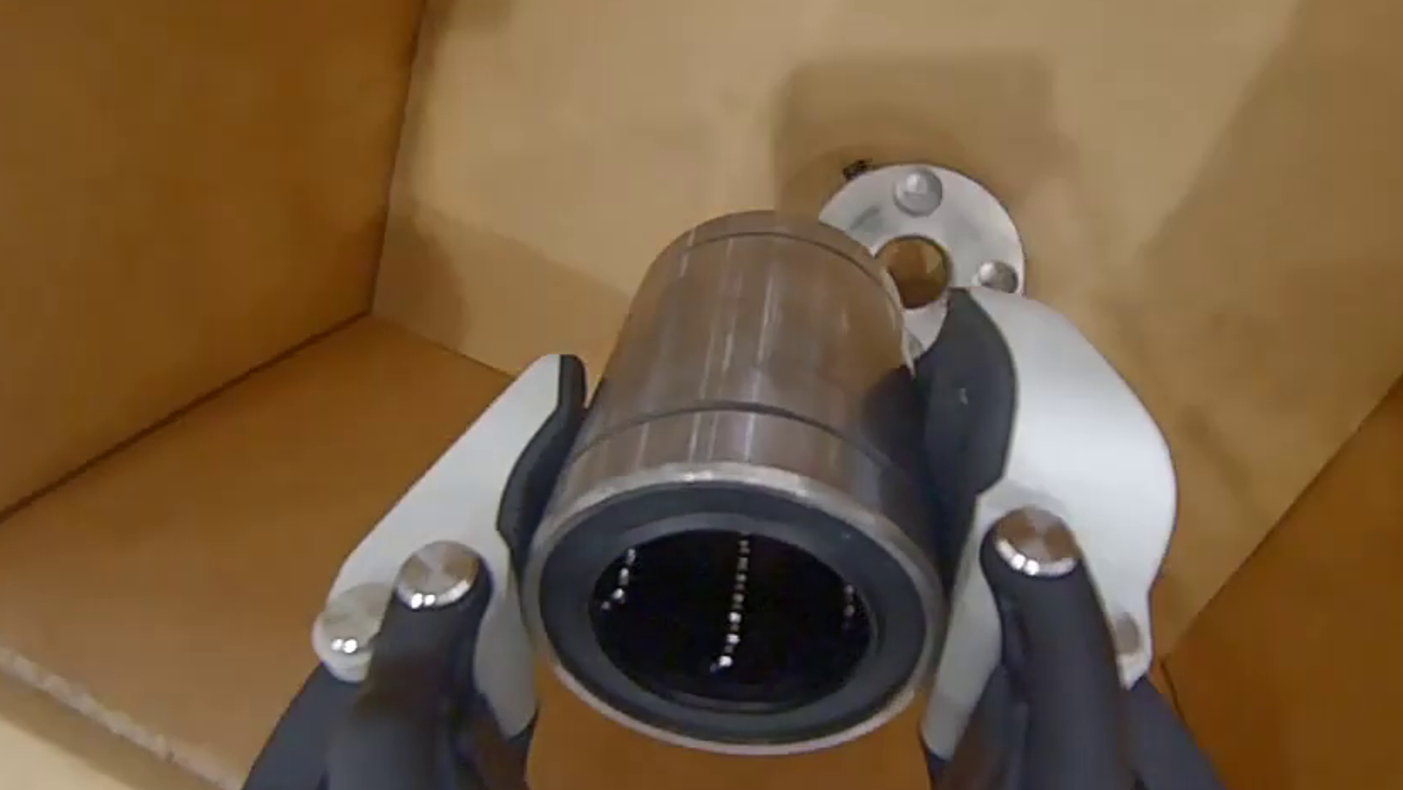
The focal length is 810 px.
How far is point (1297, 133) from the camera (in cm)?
19.2
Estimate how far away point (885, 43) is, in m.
0.206
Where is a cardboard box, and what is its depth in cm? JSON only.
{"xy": [133, 60], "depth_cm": 14.6}
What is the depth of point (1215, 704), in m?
0.227
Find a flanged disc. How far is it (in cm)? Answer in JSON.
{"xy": [920, 221], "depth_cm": 20.0}
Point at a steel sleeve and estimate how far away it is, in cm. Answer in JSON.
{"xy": [741, 497], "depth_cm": 8.6}
